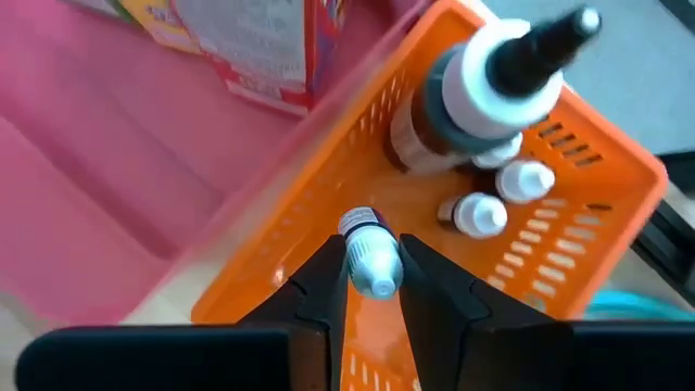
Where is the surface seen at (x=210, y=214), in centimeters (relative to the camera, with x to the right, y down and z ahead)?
(-6.9, 1.1, 17.9)

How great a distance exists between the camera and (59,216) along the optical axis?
17.4cm

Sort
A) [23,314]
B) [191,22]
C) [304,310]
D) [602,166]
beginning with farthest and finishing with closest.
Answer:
[23,314] > [602,166] > [191,22] > [304,310]

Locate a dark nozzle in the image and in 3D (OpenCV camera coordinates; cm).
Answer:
(525, 61), at (3.9, -2.9, 7.7)

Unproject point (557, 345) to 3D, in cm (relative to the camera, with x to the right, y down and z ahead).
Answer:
(2.3, 1.7, 3.8)

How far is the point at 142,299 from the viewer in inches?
6.89

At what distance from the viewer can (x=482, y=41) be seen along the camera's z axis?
0.09 m

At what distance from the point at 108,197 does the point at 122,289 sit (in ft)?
0.15

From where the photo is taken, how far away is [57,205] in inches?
6.86

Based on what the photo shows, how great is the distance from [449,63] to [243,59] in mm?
64

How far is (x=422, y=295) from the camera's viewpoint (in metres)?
0.08

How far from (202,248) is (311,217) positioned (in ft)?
0.19

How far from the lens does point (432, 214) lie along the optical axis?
0.18 metres

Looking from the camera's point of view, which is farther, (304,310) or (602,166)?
(602,166)

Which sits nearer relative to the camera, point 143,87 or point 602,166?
point 602,166

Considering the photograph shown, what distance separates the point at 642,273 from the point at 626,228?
0.09m

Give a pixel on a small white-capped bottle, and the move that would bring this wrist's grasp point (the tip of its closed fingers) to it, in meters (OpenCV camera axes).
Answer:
(370, 255), offset (-0.004, -0.002, -0.016)

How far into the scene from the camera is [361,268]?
0.303 ft

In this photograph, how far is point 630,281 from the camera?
0.624ft

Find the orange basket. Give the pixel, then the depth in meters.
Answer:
(593, 235), 0.142 meters
